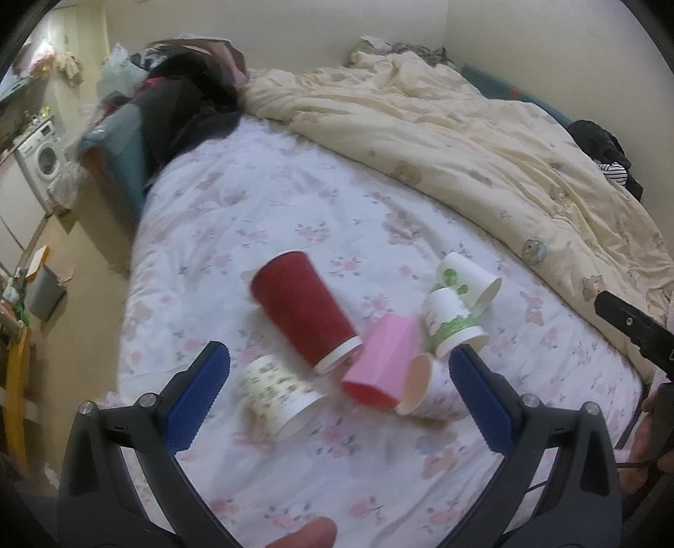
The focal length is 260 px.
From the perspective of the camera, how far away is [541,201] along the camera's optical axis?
17.17 inches

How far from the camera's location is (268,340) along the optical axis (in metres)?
0.30

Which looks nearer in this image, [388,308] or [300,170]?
[388,308]

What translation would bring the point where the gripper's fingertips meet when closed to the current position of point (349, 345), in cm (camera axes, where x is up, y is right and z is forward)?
(-3.9, 1.1, 12.2)

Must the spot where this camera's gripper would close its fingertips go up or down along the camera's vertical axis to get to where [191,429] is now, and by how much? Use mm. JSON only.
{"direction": "down", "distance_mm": 20}

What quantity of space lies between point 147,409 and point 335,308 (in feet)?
0.75

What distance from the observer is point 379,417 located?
25.5 centimetres

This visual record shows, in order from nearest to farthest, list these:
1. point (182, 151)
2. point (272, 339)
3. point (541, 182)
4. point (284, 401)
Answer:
point (284, 401)
point (272, 339)
point (541, 182)
point (182, 151)

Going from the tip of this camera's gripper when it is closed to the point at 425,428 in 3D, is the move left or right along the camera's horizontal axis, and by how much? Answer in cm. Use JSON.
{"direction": "right", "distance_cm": 9.8}

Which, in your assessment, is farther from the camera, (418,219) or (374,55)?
(374,55)

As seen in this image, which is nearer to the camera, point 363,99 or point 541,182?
point 541,182

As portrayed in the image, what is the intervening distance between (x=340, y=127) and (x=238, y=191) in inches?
10.76

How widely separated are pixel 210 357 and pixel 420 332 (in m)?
0.28

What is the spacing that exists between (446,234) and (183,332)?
42.6 centimetres

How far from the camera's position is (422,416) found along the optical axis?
0.23 m

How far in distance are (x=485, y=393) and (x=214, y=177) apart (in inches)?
22.35

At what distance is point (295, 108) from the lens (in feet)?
1.97

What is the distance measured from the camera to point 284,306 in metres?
0.27

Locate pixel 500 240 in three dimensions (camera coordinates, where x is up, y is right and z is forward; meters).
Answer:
(0.056, 0.295, 0.406)

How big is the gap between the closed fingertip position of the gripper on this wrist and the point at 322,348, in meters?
0.13

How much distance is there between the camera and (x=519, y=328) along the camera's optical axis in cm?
31.2

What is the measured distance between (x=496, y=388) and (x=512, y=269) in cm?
39.3

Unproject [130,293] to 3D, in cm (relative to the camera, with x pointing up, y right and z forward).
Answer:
(-3.5, -32.6, 30.9)

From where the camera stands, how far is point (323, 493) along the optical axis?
0.19m

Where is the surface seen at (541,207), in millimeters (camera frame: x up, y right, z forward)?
(142, 455, 436)

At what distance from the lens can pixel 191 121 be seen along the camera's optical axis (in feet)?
2.25

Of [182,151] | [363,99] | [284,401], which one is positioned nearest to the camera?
[284,401]
